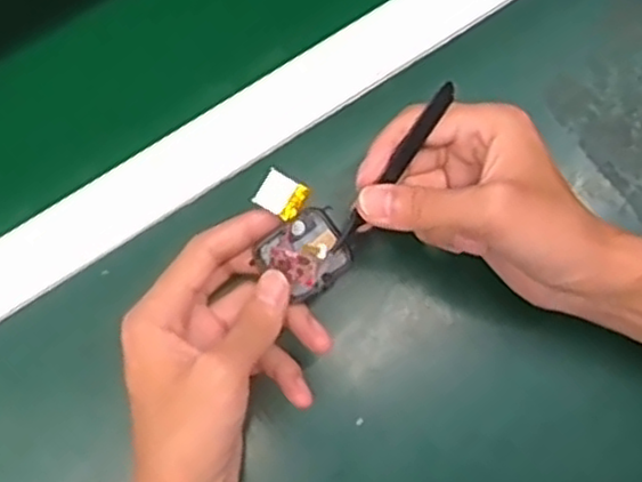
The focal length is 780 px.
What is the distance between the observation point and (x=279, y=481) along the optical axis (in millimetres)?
420

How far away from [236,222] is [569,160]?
212 millimetres

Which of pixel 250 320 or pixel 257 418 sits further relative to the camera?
pixel 257 418

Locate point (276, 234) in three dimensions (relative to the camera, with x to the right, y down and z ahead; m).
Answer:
(-0.022, -0.003, 0.389)

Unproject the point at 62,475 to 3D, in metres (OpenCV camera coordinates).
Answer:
(-0.137, 0.124, 0.411)

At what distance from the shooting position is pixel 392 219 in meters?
0.373

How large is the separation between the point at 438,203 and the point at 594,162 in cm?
14.9

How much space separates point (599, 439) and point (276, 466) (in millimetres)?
177

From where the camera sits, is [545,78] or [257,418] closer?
[257,418]

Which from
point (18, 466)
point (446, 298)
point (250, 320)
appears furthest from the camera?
point (446, 298)

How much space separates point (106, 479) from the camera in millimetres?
414

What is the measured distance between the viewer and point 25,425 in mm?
412

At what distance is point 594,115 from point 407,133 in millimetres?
152

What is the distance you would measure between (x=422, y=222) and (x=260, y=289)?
0.084 metres

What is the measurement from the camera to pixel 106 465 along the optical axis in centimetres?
41.5

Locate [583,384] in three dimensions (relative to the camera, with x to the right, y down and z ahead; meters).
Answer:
(0.145, 0.079, 0.437)

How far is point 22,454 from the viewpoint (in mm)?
411

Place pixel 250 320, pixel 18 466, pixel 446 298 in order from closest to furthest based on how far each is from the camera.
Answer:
1. pixel 250 320
2. pixel 18 466
3. pixel 446 298

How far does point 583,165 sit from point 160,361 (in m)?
0.273

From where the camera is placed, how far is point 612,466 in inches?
16.95

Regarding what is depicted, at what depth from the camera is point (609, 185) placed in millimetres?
464

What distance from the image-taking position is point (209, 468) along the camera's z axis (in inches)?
13.34
